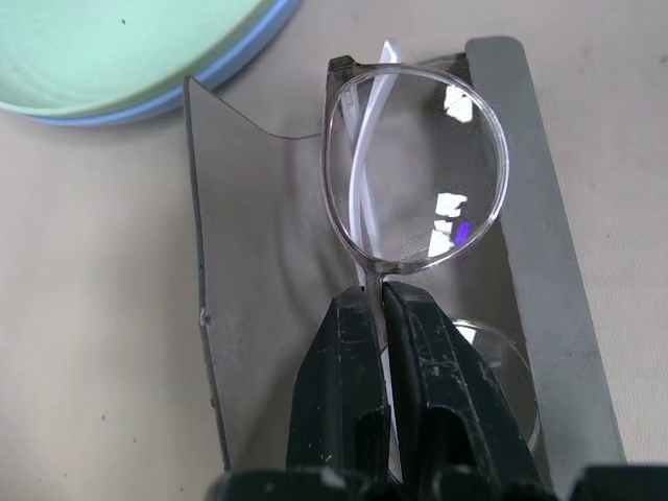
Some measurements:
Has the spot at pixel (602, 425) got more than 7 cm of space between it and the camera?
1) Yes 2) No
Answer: 1
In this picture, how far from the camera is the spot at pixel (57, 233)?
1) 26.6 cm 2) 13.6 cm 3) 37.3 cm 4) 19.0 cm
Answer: 4
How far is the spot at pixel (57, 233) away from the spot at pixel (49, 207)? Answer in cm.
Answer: 1.4 cm
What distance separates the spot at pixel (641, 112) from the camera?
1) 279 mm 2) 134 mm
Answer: 2
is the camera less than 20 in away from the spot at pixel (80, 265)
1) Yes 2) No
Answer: 1
